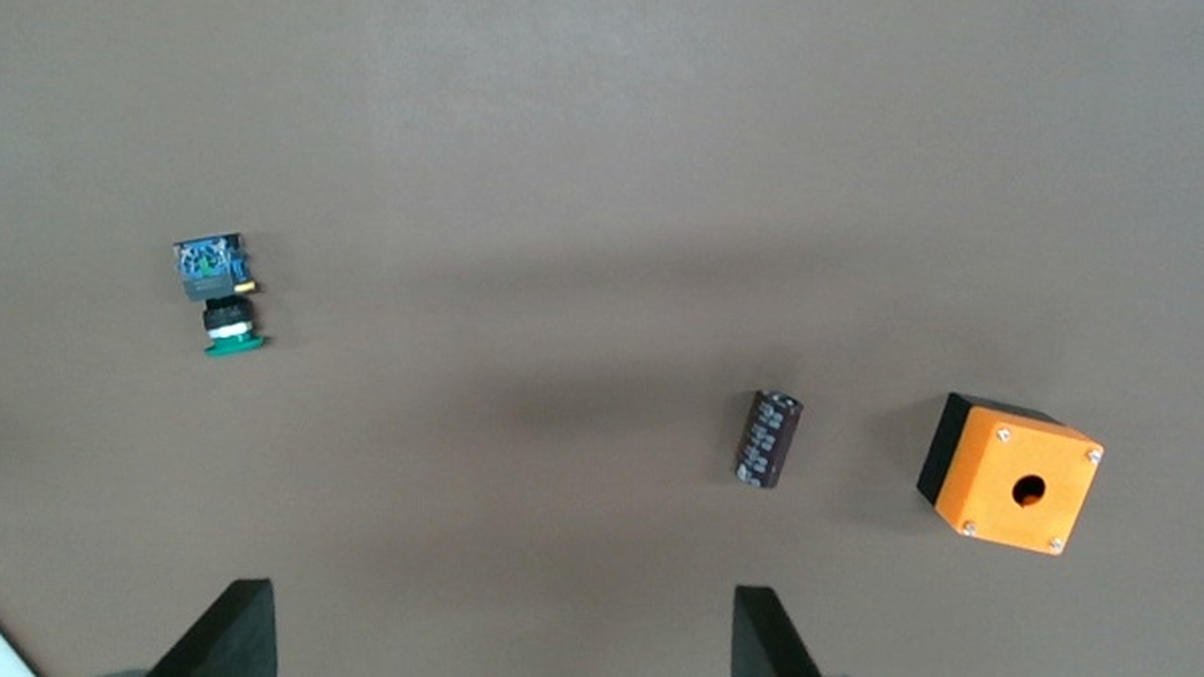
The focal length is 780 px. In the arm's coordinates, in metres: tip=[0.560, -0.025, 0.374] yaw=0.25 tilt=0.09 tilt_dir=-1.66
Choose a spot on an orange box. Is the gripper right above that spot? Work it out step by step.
Orange box: at (1009, 473)
Where the gripper would land: (557, 298)
Gap right in the picture ≈ 0.285 m
Gap up in the picture ≈ -0.102 m
Picture right, in the arm's axes = (cos(yaw), sin(yaw)) = (cos(0.25), sin(0.25)) = (0.969, 0.247)
Picture up, in the arm's axes = (-sin(yaw), cos(yaw)) = (-0.247, 0.969)
Move = gap right × picture right + gap up × picture up = 0.285 × (0.969, 0.247) + (-0.102) × (-0.247, 0.969) = (0.301, -0.028) m
Goal = tip + move = (0.560, -0.025) + (0.301, -0.028) = (0.861, -0.053) m
Distance to move = √(0.301² + (-0.028)²) = 0.302 m
Lined up (within 0.02 m)? 0.302 ≥ 0.02, so no
